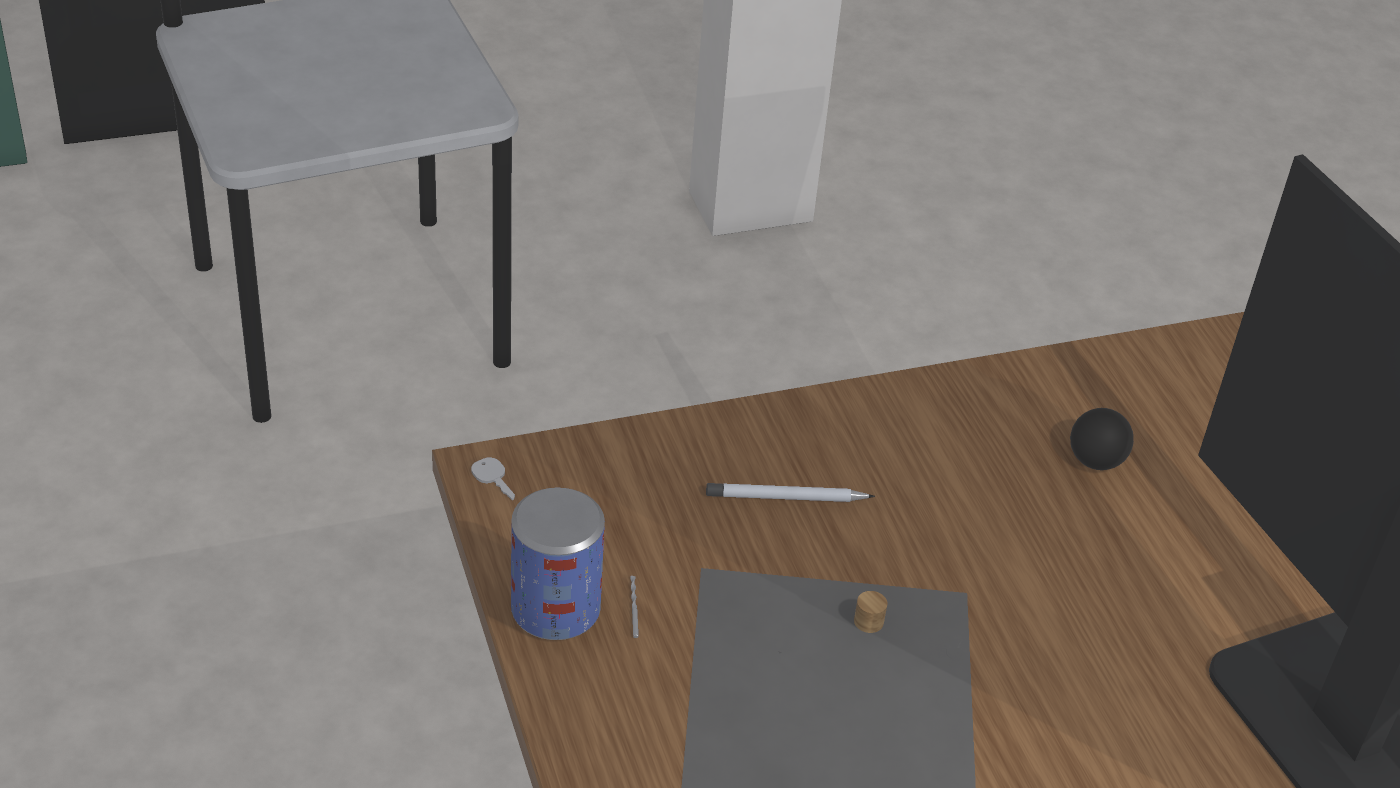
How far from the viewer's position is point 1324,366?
155.9 cm

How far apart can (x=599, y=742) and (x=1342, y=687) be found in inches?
23.13

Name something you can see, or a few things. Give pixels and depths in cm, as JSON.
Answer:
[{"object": "ball", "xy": [1101, 439], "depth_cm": 180.3}]

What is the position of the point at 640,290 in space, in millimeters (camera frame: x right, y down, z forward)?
(-98, -170, 3307)

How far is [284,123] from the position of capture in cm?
280.1

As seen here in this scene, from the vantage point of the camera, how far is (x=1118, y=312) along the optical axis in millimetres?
3347

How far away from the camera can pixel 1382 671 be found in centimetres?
153.8

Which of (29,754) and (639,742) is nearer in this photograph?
(639,742)

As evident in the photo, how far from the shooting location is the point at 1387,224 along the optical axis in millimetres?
3582

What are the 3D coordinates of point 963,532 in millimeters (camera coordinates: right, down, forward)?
(232, 122, 1771)

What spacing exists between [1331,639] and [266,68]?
180.1cm

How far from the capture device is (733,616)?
5.511ft

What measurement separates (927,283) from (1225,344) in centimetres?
139.7

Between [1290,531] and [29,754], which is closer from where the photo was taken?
[1290,531]

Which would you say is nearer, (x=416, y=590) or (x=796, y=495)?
(x=796, y=495)

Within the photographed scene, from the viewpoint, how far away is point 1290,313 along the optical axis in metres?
1.58

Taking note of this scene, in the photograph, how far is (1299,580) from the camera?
1754mm

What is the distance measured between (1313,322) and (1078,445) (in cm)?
30.7
